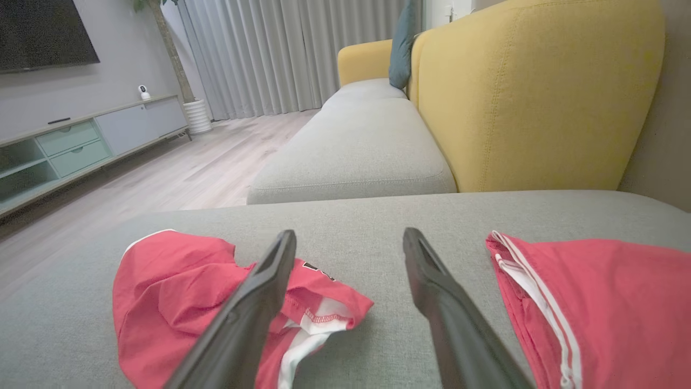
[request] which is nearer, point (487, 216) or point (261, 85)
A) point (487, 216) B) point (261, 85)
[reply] A)
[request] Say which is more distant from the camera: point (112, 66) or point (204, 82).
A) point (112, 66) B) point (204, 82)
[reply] B)
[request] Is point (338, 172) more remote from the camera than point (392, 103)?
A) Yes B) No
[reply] B)
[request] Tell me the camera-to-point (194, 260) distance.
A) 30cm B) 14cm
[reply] A)
